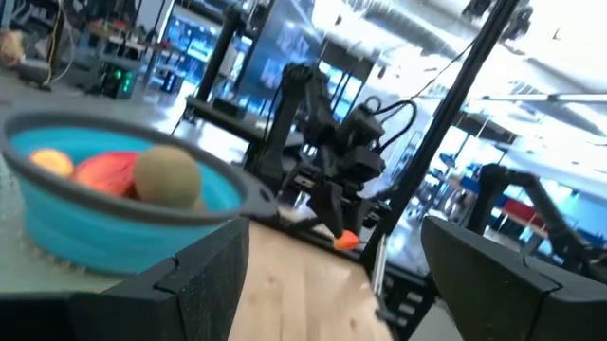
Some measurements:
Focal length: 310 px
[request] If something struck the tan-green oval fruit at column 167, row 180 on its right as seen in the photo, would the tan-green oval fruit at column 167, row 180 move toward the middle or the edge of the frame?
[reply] the edge
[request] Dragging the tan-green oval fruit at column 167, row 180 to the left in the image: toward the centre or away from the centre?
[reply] away from the centre
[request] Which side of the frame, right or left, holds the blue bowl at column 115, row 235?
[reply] left
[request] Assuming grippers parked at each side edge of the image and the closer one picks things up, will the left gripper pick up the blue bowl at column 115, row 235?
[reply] yes
